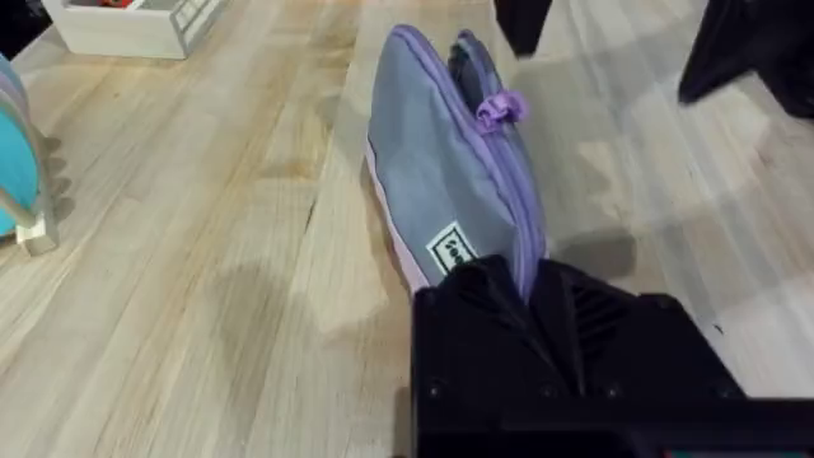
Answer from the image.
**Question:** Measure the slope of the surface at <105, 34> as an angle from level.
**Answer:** 89°.

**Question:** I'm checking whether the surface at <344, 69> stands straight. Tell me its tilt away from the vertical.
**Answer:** 90°.

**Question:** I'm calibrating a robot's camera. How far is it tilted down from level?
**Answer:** 50°.

